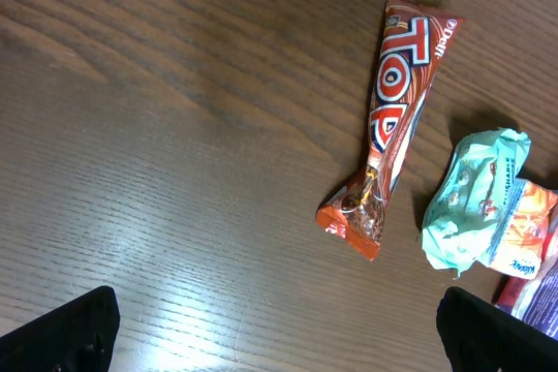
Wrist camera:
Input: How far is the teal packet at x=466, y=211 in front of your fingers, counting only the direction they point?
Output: 13.9 centimetres
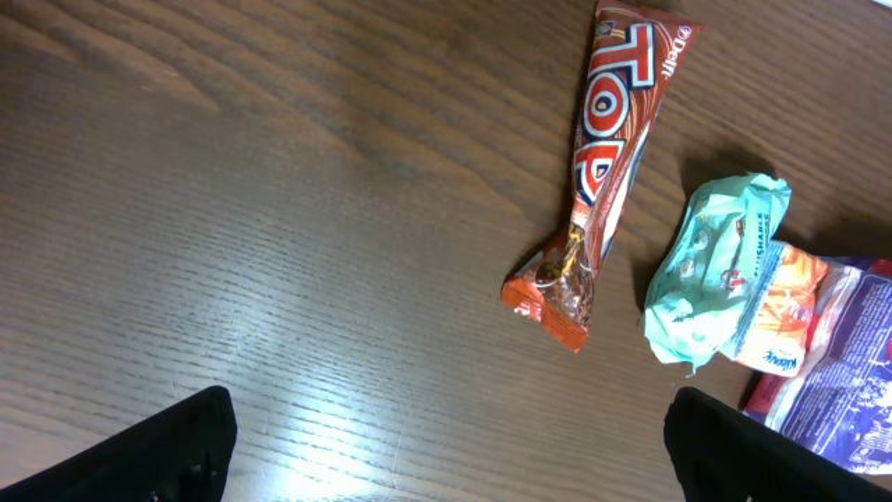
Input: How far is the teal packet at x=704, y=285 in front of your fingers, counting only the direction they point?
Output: 13.9 centimetres
